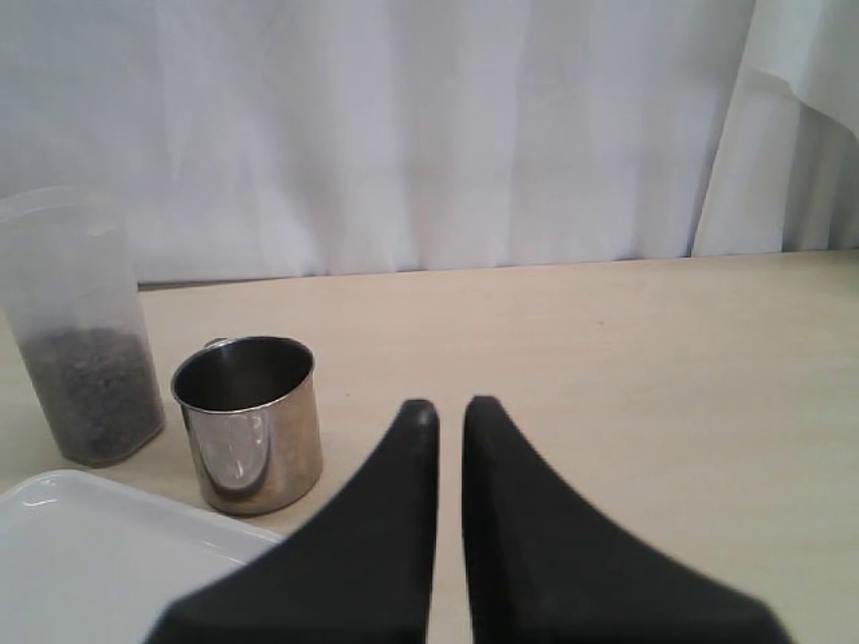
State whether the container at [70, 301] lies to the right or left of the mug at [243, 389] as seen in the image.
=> left
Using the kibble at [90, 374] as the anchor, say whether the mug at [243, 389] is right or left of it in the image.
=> right
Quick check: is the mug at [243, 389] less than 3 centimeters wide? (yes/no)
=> no
